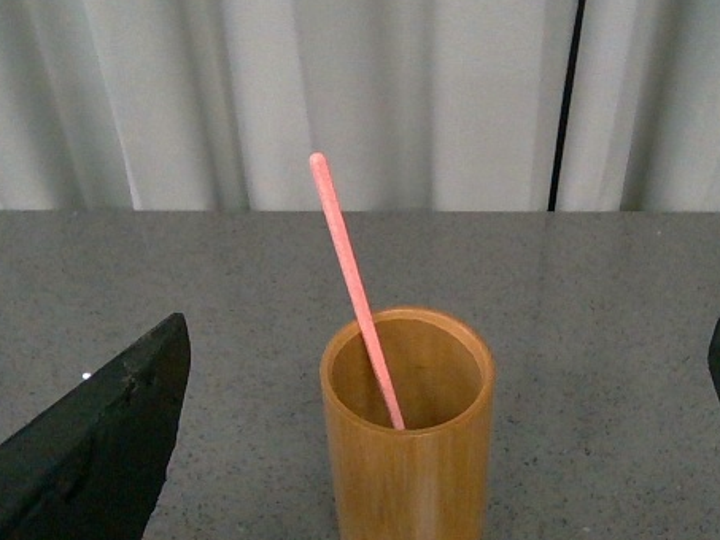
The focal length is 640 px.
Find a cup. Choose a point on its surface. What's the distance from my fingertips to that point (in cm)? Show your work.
Where the fingertips would meet: pixel (434, 332), depth ≈ 10.0 cm
Cup: pixel (410, 485), depth ≈ 27.8 cm
Ahead = object depth − fingertip depth = 27.8 − 10.0 = 17.8 cm
Right of the fingertips ≈ 0.4 cm
Down from the fingertips ≈ 10.8 cm
Straight-line distance = √(ahead² + right² + down²) = √(17.8² + 0.4² + 10.8²) = 20.8 cm
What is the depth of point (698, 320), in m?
0.513
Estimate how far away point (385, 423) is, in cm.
33.8
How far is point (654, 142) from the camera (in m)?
0.658
